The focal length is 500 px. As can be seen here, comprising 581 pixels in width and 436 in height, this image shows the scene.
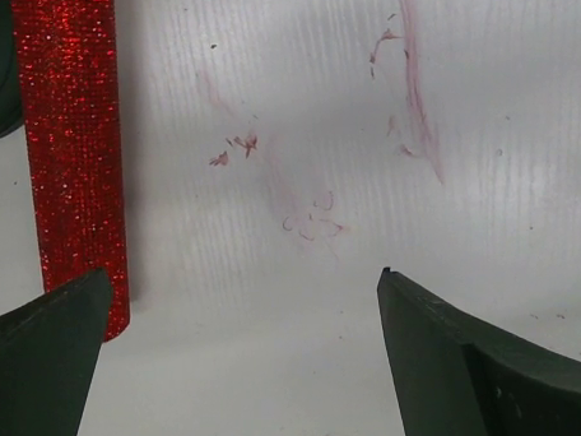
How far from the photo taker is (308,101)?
0.23 metres

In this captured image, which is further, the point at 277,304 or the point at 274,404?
the point at 274,404

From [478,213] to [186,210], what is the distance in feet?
0.47

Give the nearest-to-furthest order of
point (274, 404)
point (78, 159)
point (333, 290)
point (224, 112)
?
point (78, 159), point (224, 112), point (333, 290), point (274, 404)

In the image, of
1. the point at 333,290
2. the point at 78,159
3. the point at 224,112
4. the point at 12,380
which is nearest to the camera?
the point at 12,380

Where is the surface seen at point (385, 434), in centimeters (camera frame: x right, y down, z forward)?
(5.5, 12.5, 28.9)

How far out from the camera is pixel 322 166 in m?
0.24

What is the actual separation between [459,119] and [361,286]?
94mm

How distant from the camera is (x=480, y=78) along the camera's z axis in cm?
22.6

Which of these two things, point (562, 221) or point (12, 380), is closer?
point (12, 380)

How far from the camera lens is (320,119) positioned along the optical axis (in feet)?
0.76

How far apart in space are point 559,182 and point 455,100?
2.57 inches

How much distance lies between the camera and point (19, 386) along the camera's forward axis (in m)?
0.09

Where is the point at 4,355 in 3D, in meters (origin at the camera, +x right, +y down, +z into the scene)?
(-0.052, 0.025, 0.087)

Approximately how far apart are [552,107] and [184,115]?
0.550 ft

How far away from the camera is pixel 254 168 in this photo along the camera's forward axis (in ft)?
0.79

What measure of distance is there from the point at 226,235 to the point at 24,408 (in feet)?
0.52

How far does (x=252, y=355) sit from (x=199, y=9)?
0.18 m

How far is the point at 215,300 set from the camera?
26.2 centimetres

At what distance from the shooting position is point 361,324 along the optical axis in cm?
26.6

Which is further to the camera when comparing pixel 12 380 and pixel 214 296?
pixel 214 296

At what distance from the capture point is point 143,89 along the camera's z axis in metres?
0.23

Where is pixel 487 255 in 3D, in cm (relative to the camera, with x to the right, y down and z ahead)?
(9.8, 1.9, 25.3)
